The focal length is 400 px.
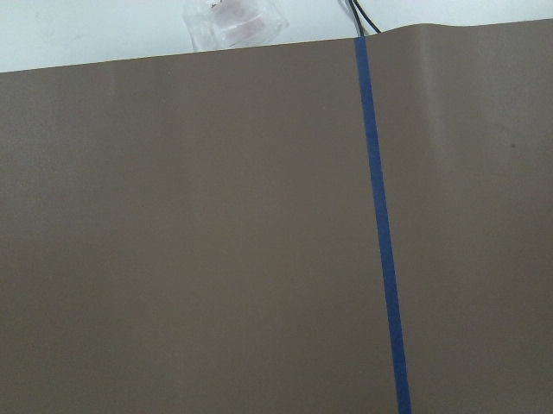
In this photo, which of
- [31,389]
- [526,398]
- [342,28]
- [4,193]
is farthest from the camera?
[342,28]

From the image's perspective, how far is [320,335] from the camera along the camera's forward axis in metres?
0.332

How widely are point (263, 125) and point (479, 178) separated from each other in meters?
0.193

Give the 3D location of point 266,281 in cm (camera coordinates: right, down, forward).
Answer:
(-0.8, 6.2, 34.1)

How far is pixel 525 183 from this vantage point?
34.1 centimetres

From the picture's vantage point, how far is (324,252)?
1.121ft

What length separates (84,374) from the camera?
33.8 centimetres

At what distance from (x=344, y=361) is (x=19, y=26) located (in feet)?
1.819

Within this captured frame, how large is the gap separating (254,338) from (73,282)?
16.6cm

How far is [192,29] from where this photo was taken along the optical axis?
19.34 inches

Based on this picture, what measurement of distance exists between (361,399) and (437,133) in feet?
0.767

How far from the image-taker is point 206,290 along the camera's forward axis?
0.343 meters

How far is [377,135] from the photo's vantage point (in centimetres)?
35.3

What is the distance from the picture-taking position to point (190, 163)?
359 mm

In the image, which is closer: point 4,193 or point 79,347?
point 79,347

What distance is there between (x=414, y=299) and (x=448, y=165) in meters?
0.119

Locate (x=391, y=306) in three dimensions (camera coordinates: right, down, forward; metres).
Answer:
(0.096, 0.081, 0.332)

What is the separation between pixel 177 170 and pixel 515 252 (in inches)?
11.70

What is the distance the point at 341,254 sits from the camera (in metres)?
0.341

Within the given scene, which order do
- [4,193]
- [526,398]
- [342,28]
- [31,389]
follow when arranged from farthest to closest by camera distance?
[342,28] → [4,193] → [31,389] → [526,398]

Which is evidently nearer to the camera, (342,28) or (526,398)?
(526,398)

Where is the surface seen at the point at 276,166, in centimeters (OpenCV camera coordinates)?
(0.0, -3.8, 35.5)
